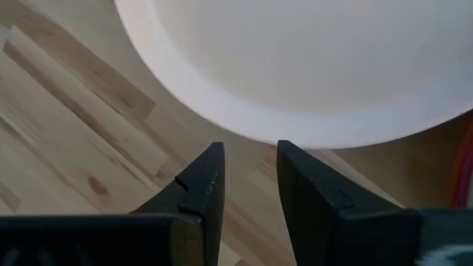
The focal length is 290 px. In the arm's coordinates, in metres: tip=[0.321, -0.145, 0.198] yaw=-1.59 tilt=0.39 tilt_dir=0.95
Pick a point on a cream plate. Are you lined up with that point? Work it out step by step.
Cream plate: at (317, 32)
Where the gripper would land: (298, 95)
Gap right in the image ≈ 0.020 m
Gap up in the image ≈ 0.049 m
Image right, in the arm's axes = (cos(yaw), sin(yaw)) = (cos(-1.59), sin(-1.59)) = (-0.019, -1.000)
Image up, in the arm's axes = (-sin(yaw), cos(yaw)) = (1.000, -0.019)
Move = gap right * image right + gap up * image up = 0.020 * (-0.019, -1.000) + 0.049 * (1.000, -0.019) = (0.049, -0.021) m
New position = tip + move = (0.321, -0.145) + (0.049, -0.021) = (0.370, -0.166) m
Distance to move = sqrt(0.049^2 + (-0.021)^2) = 0.053 m
Lined up (within 0.02 m)? 0.053 >= 0.02, so no
